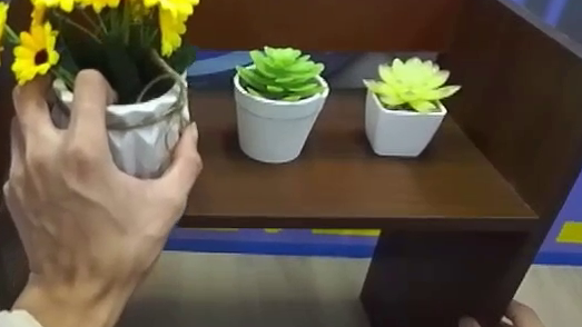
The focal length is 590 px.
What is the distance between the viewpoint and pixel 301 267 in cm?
81.5

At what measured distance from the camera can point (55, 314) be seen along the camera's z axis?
0.948 ft

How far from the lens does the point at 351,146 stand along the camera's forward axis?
514mm

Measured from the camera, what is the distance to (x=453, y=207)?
0.482 m

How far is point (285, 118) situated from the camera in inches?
17.54

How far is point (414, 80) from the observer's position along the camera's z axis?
493mm

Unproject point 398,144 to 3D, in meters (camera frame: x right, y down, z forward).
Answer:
(0.082, -0.015, 0.506)

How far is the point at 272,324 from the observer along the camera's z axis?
727 millimetres

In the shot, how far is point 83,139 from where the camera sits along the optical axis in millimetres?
293

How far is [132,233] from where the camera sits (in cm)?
31.2
